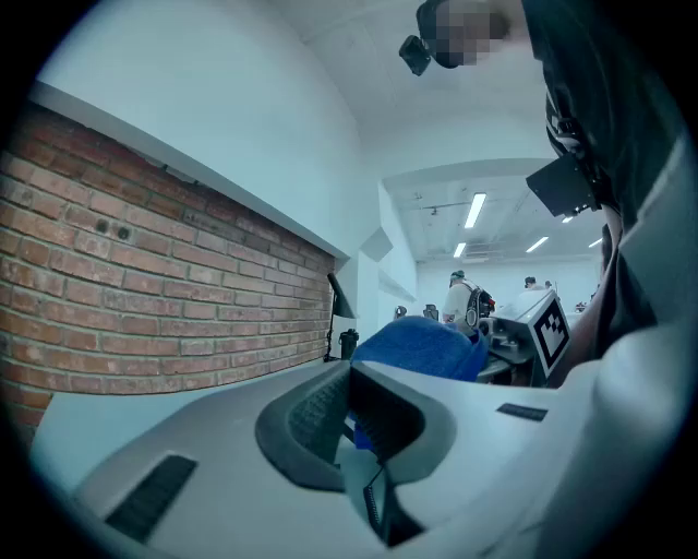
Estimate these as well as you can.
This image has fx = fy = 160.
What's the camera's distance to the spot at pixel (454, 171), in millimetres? around 1166 mm
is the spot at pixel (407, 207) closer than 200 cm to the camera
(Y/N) N
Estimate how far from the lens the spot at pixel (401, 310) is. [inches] around 114.6 in
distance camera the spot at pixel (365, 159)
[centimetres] around 136.0 cm
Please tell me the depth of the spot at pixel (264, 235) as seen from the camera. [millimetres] around 655 mm
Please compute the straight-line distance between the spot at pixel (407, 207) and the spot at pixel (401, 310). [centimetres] around 227.3 cm
